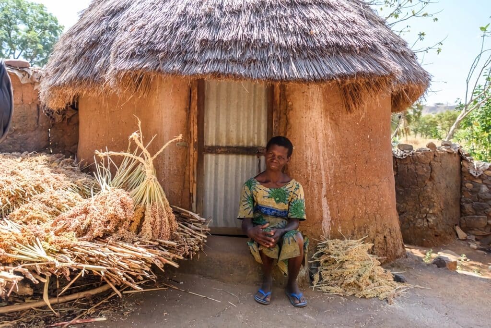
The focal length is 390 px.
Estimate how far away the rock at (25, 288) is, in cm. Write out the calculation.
Edges: (13, 290), (33, 290)
Actual span ≈ 15.0 cm
Apparent span = 33 - 13 = 20 px
Depth = focal length × actual span / apparent span = 390 × 15.0 / 20 = 292.5 cm
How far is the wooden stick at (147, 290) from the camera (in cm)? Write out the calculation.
Edges: (122, 293), (168, 288)
Actual span ≈ 38.2 cm
Apparent span = √((168 - 122)² + (293 - 288)²) = 46 px
Depth = focal length × actual span / apparent span = 390 × 38.2 / 46 = 323.9 cm
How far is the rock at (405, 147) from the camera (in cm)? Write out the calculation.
Edges: (397, 147), (413, 147)
Actual span ≈ 24.3 cm
Apparent span = 413 - 397 = 16 px
Depth = focal length × actual span / apparent span = 390 × 24.3 / 16 = 592.3 cm
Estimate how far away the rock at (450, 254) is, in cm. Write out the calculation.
Edges: (438, 251), (460, 258)
Actual span ≈ 30.2 cm
Apparent span = √((460 - 438)² + (258 - 251)²) = 23 px
Depth = focal length × actual span / apparent span = 390 × 30.2 / 23 = 512.1 cm
